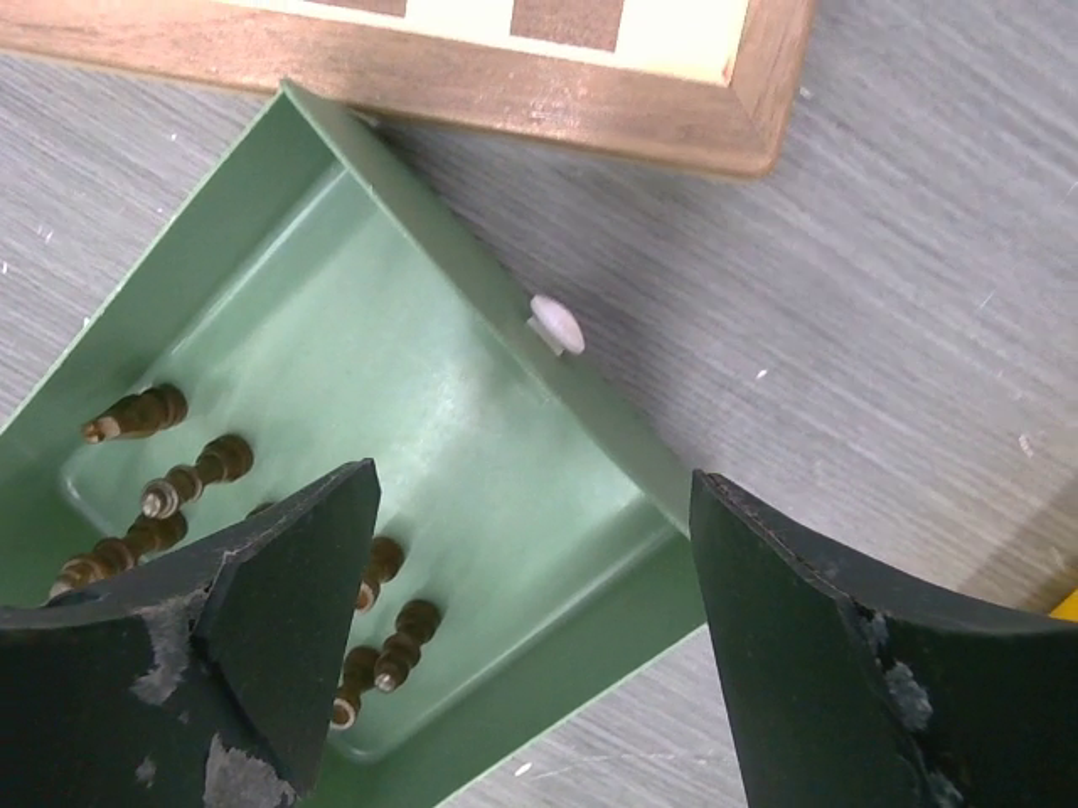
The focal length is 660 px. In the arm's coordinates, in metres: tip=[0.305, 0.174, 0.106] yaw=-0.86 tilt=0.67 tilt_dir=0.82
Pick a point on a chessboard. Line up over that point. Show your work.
Chessboard: pixel (683, 85)
Spot straight below the gripper: (556, 400)
Error right in the picture ≈ 0.037 m
Error up in the picture ≈ 0.099 m
Picture right, in the arm's axes = (cos(yaw), sin(yaw)) = (cos(-0.86), sin(-0.86)) = (0.652, -0.758)
Picture up, in the arm's axes = (-sin(yaw), cos(yaw)) = (0.758, 0.652)
Move = error right · picture right + error up · picture up = 0.037 · (0.652, -0.758) + 0.099 · (0.758, 0.652) = (0.099, 0.037) m
Goal = tip + move = (0.305, 0.174) + (0.099, 0.037) = (0.404, 0.211) m
Length of the move = √(0.099² + 0.037²) = 0.106 m
Lined up before moving (within 0.02 m)? 0.106 ≥ 0.02, so no
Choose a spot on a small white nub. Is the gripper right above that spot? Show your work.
Small white nub: pixel (551, 320)
Spot straight below the gripper: (556, 400)
Error right in the picture ≈ 0.001 m
Error up in the picture ≈ 0.032 m
Picture right, in the arm's axes = (cos(yaw), sin(yaw)) = (cos(-0.86), sin(-0.86)) = (0.652, -0.758)
Picture up, in the arm's axes = (-sin(yaw), cos(yaw)) = (0.758, 0.652)
Move = error right · picture right + error up · picture up = 0.001 · (0.652, -0.758) + 0.032 · (0.758, 0.652) = (0.025, 0.020) m
Goal = tip + move = (0.305, 0.174) + (0.025, 0.020) = (0.330, 0.194) m
Length of the move = √(0.025² + 0.020²) = 0.032 m
Lined up (within 0.02 m)? 0.032 ≥ 0.02, so no
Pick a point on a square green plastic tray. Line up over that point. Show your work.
Square green plastic tray: pixel (330, 324)
Spot straight below the gripper: (556, 400)
Error right in the picture ≈ -0.081 m
Error up in the picture ≈ 0.027 m
Picture right, in the arm's axes = (cos(yaw), sin(yaw)) = (cos(-0.86), sin(-0.86)) = (0.652, -0.758)
Picture up, in the arm's axes = (-sin(yaw), cos(yaw)) = (0.758, 0.652)
Move = error right · picture right + error up · picture up = -0.081 · (0.652, -0.758) + 0.027 · (0.758, 0.652) = (-0.032, 0.079) m
Goal = tip + move = (0.305, 0.174) + (-0.032, 0.079) = (0.273, 0.253) m
Length of the move = √((-0.032)² + 0.079²) = 0.085 m
Lined up before moving (within 0.02 m)? 0.085 ≥ 0.02, so no
